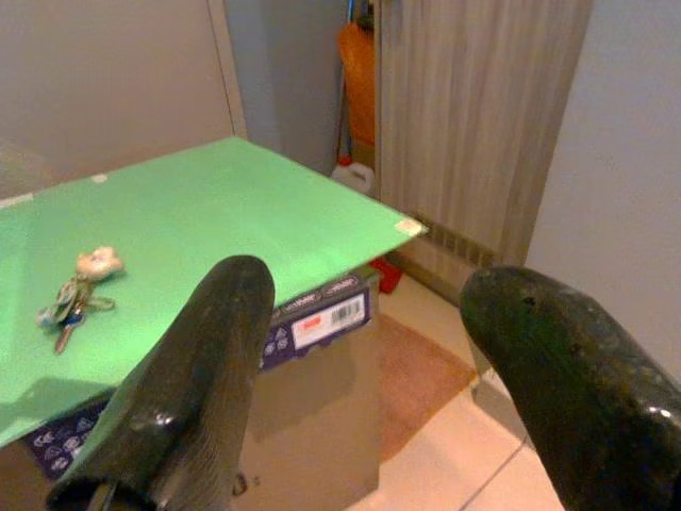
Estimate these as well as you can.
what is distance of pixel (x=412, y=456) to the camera 32.1 inches
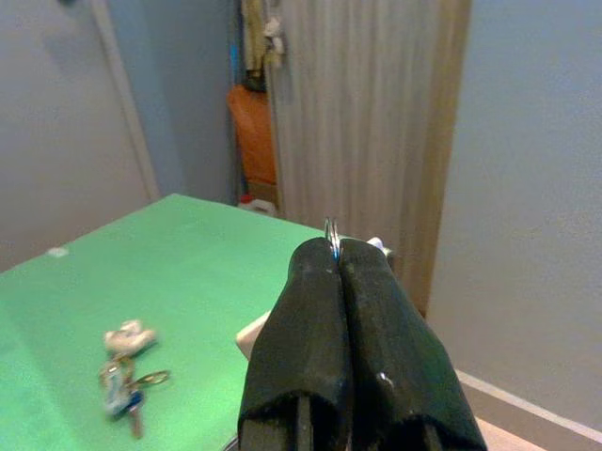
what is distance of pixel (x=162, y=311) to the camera 16.3 inches
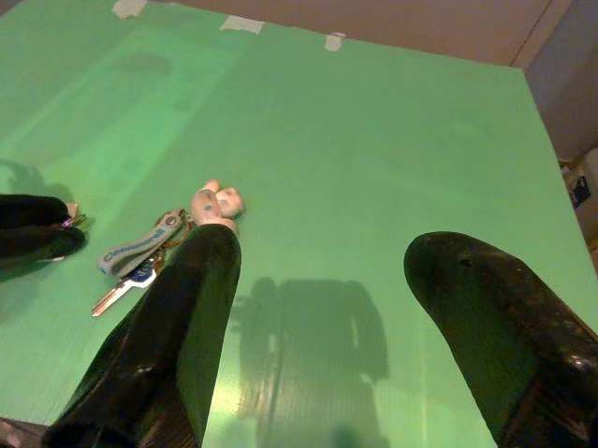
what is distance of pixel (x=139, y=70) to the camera 14.9 inches
